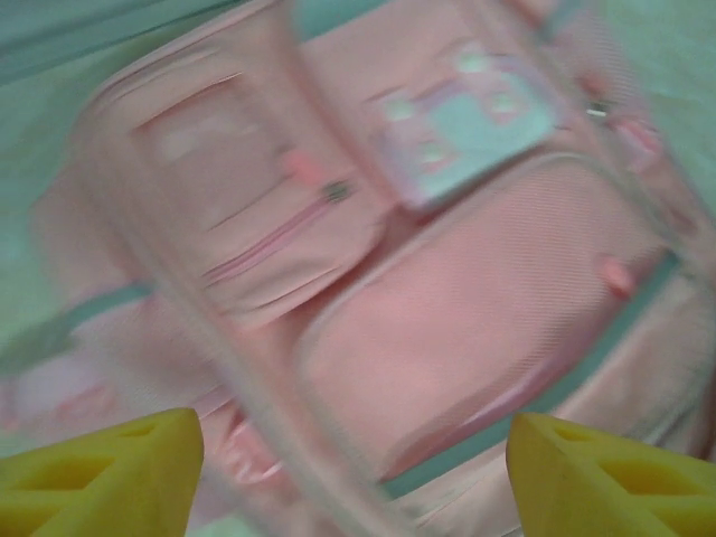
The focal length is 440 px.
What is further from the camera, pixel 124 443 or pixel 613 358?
pixel 613 358

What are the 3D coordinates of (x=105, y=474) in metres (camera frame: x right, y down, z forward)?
(-0.037, 0.030, 0.065)

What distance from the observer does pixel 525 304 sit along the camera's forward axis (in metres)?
0.24

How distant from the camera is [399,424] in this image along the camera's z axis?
0.735 feet

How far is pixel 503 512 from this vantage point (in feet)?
0.72

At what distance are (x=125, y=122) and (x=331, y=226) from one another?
0.468 feet

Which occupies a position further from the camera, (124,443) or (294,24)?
(294,24)

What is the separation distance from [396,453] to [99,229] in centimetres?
19.8

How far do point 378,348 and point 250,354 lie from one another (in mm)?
66

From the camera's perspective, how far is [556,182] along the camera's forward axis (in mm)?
263

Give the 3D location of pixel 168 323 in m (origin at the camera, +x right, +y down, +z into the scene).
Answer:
(-0.097, 0.028, 0.234)

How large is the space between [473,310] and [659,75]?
0.30 meters

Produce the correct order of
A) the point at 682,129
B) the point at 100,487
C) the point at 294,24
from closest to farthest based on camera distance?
the point at 100,487 < the point at 294,24 < the point at 682,129

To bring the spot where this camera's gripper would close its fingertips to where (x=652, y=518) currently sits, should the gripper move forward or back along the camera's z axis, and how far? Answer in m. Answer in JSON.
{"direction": "back", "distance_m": 0.038}

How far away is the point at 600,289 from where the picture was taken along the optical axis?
25.1 centimetres

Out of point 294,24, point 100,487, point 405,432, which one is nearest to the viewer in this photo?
point 100,487

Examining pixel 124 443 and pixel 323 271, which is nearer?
pixel 124 443

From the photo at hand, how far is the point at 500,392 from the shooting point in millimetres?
233

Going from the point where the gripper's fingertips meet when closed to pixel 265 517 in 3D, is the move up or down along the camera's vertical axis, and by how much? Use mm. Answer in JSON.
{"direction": "down", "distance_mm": 95}

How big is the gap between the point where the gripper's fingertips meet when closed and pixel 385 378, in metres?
0.14

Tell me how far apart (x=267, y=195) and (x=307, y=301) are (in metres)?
0.06

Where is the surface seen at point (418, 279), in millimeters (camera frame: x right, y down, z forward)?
(38, 4, 245)

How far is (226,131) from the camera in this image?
0.27 metres

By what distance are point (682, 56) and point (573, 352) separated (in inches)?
12.57

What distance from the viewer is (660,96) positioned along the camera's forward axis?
36.9cm

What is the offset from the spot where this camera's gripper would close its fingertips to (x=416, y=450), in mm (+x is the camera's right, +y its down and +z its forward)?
(33, 57, 131)

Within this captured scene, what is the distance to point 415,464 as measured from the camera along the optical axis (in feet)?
0.73
